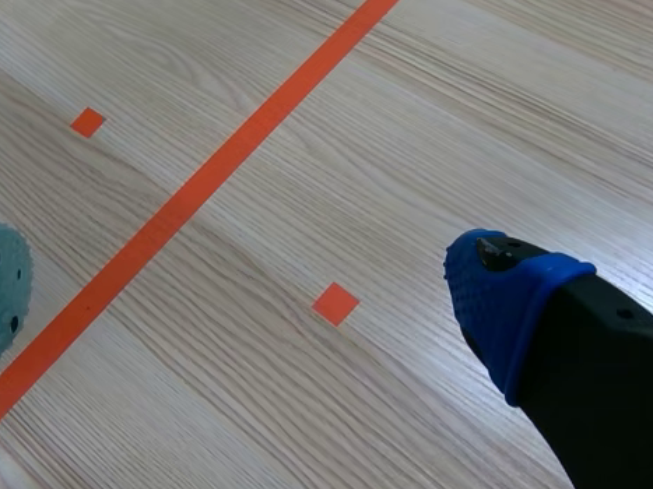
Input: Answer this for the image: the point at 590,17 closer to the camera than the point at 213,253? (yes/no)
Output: no
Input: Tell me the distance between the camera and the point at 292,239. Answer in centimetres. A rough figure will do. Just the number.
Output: 34
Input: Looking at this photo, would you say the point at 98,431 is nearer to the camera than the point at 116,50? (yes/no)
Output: yes
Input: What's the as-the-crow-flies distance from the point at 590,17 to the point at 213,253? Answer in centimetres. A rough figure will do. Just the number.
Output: 32
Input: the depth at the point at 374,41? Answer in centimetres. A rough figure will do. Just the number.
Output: 40
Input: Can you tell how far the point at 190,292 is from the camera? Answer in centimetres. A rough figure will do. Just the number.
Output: 32
